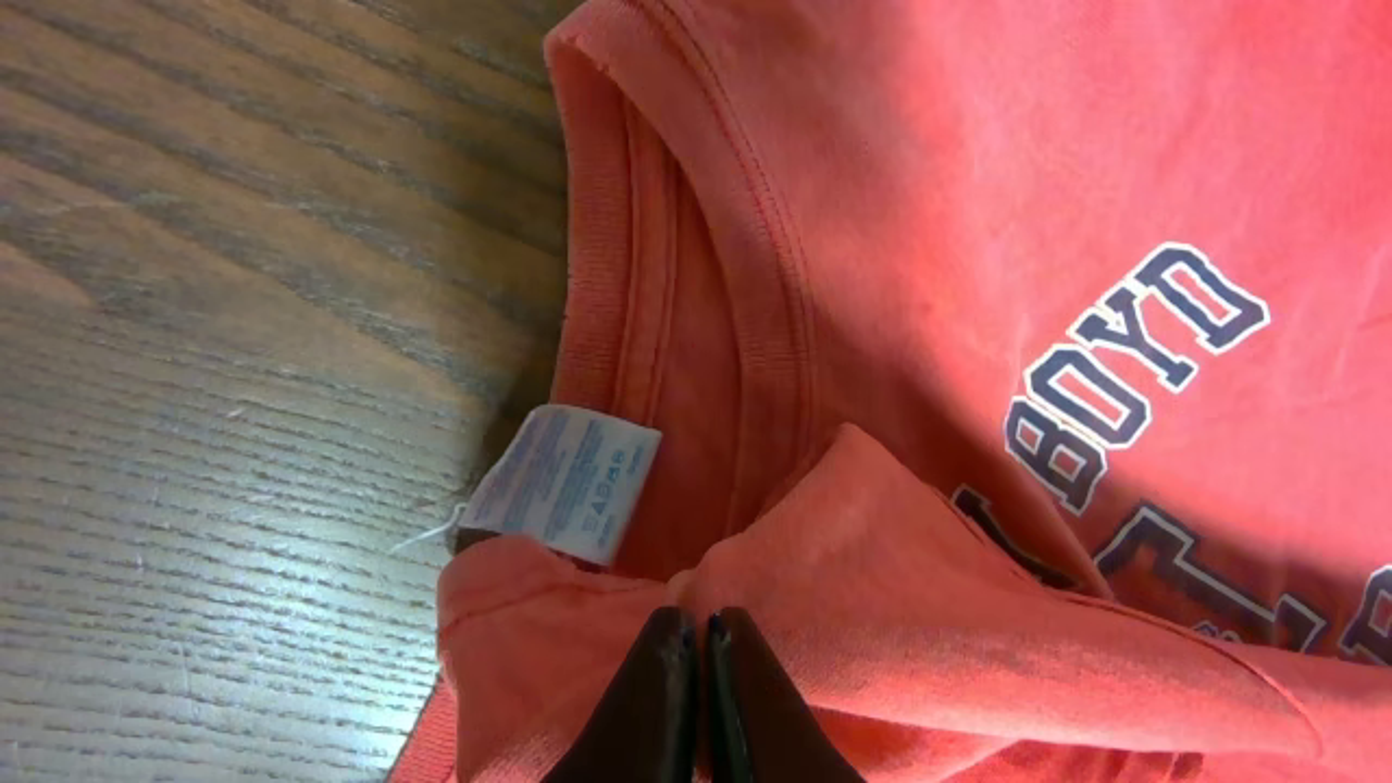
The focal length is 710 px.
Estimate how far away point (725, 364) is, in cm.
16.6
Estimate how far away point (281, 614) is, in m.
0.149
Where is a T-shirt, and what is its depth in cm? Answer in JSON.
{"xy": [979, 305], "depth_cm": 18.4}
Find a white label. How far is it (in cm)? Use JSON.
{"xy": [557, 490], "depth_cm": 14.8}
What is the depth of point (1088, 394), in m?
0.201
